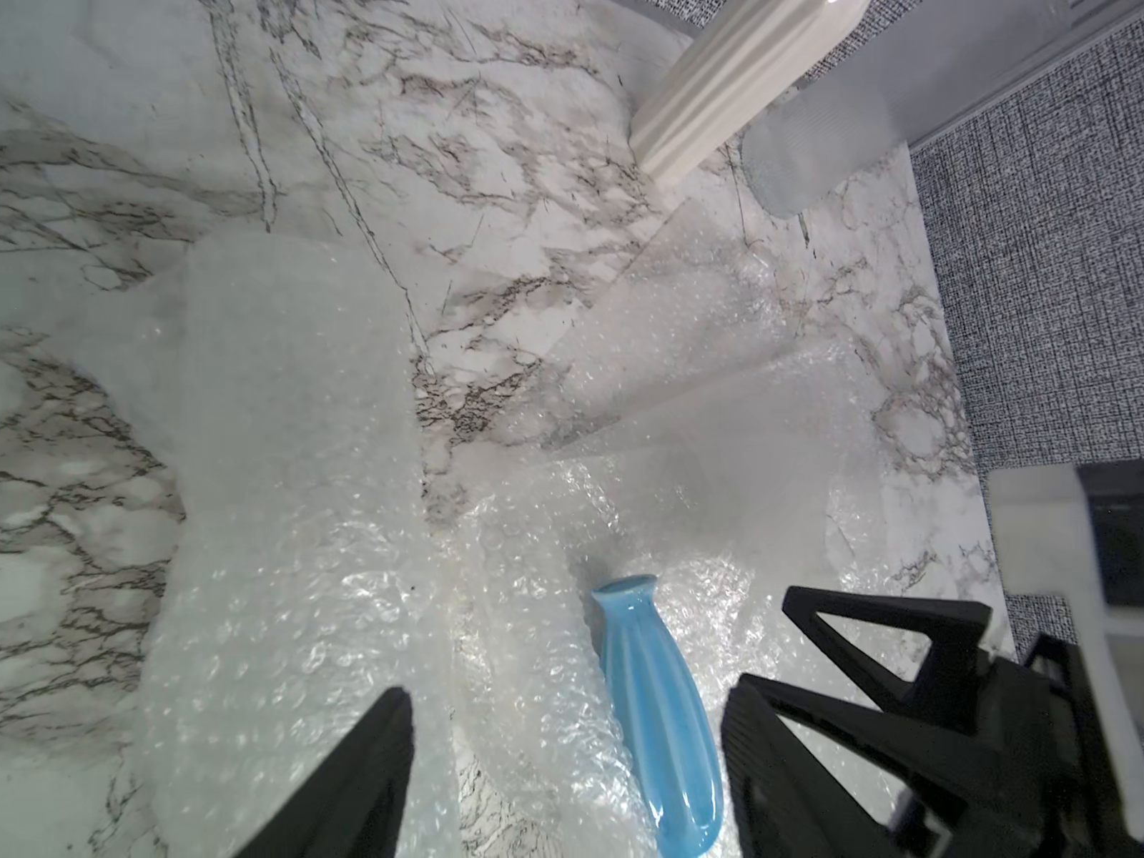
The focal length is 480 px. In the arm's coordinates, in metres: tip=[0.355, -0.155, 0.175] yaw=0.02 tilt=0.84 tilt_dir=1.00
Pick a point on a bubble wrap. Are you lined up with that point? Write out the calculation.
Bubble wrap: at (295, 623)
Where the gripper would land if it went straight down: (429, 636)
Gap right in the image ≈ -0.042 m
Gap up in the image ≈ 0.008 m
Image right, in the arm's axes = (cos(yaw), sin(yaw)) = (cos(0.02), sin(0.02)) = (1.000, 0.020)
Image up, in the arm's axes = (-sin(yaw), cos(yaw)) = (-0.020, 1.000)
Move = gap right × image right + gap up × image up = -0.042 × (1.000, 0.020) + 0.008 × (-0.020, 1.000) = (-0.042, 0.007) m
Target = tip + move = (0.355, -0.155) + (-0.042, 0.007) = (0.313, -0.148) m
Distance to move = √((-0.042)² + 0.007²) = 0.043 m
Lined up (within 0.02 m)? 0.043 ≥ 0.02, so no
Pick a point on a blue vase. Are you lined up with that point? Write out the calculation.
Blue vase: at (653, 689)
Where the gripper would land if it went straight down: (429, 636)
Gap right in the image ≈ 0.116 m
Gap up in the image ≈ -0.035 m
Image right, in the arm's axes = (cos(yaw), sin(yaw)) = (cos(0.02), sin(0.02)) = (1.000, 0.020)
Image up, in the arm's axes = (-sin(yaw), cos(yaw)) = (-0.020, 1.000)
Move = gap right × image right + gap up × image up = 0.116 × (1.000, 0.020) + (-0.035) × (-0.020, 1.000) = (0.117, -0.033) m
Target = tip + move = (0.355, -0.155) + (0.117, -0.033) = (0.472, -0.188) m
Distance to move = √(0.117² + (-0.033)²) = 0.122 m
Lined up (within 0.02 m)? 0.122 ≥ 0.02, so no
